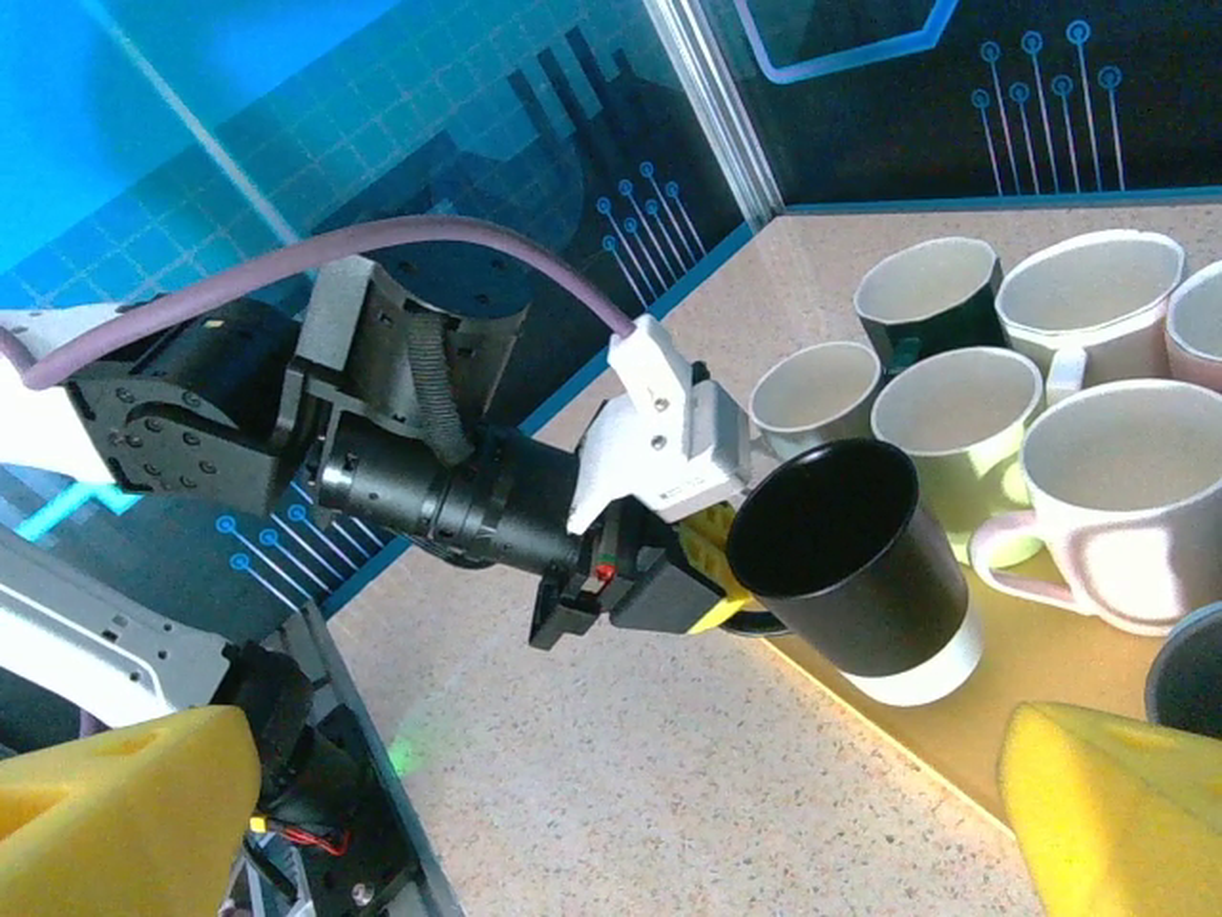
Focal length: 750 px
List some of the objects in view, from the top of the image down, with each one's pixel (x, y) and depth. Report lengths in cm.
1. white mug: [1089, 308], 38.6 cm
2. white mug: [820, 394], 46.1 cm
3. light green mug: [963, 417], 38.6 cm
4. white mug: [1123, 480], 32.3 cm
5. yellow tray: [1030, 650], 37.1 cm

